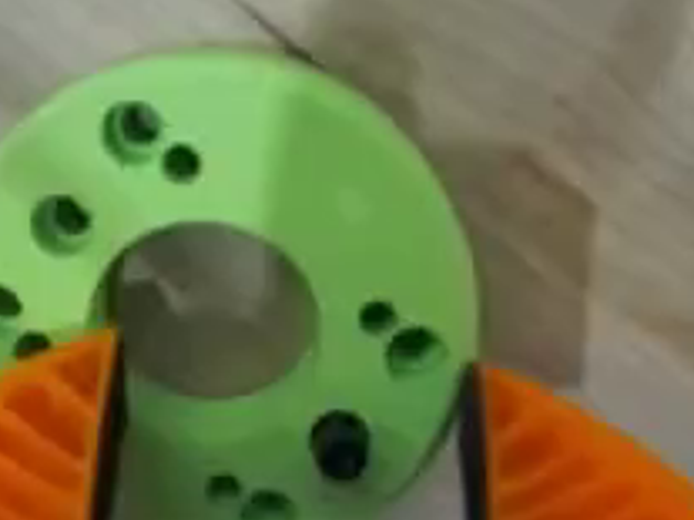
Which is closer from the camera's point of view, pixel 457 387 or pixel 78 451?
pixel 78 451

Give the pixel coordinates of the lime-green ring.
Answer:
(212,303)

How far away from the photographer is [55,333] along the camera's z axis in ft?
0.65

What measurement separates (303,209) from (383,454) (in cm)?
4.4

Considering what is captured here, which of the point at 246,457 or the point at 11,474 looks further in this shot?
the point at 246,457

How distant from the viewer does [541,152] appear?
0.21 meters

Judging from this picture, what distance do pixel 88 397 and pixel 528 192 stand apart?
83mm

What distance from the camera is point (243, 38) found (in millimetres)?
206

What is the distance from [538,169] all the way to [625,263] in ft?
0.08

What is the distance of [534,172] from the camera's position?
0.21 metres

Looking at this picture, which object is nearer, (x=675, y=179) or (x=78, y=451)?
(x=78, y=451)

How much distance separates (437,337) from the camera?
200 millimetres

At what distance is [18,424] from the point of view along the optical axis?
17.5 centimetres

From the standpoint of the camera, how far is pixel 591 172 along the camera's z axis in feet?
0.70

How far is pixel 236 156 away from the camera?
19.0 centimetres

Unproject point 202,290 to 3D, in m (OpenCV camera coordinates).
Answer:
(-0.025, 0.005, 0.214)

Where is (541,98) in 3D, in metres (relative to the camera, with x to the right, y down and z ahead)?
(0.032, -0.027, 0.211)

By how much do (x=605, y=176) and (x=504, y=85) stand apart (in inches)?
0.93
